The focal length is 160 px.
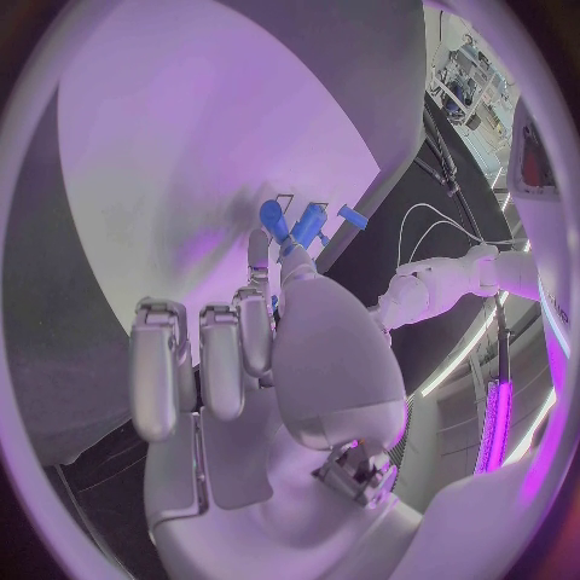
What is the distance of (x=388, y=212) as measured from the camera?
0.571 meters

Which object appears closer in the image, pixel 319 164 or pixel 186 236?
pixel 186 236

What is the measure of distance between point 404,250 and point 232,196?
0.751 metres

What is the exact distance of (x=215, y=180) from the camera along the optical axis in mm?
75

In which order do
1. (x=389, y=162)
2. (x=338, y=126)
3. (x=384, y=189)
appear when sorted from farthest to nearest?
(x=384, y=189), (x=389, y=162), (x=338, y=126)

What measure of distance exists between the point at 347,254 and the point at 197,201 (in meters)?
0.754

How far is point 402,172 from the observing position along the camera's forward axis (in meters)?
0.444

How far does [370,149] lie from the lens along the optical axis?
16.6cm

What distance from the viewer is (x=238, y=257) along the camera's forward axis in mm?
145

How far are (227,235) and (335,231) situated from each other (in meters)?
0.265

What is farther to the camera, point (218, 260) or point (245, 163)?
point (218, 260)

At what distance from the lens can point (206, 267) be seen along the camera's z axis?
0.396ft

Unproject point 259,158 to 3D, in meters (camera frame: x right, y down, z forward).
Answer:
(-0.015, -0.062, 0.084)

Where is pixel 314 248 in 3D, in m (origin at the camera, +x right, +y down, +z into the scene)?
(0.057, -0.061, 0.295)

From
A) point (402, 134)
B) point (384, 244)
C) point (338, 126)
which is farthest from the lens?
point (384, 244)

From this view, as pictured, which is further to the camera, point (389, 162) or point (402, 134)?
point (389, 162)

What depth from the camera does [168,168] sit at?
53mm

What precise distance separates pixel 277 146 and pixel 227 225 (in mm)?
53

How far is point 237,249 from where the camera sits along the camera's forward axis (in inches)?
5.32

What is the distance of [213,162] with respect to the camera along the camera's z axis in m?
0.067

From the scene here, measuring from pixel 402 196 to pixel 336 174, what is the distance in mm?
591

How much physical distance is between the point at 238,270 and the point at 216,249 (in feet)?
0.154

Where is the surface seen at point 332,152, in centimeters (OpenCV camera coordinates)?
(4.5, -10.0, 12.5)
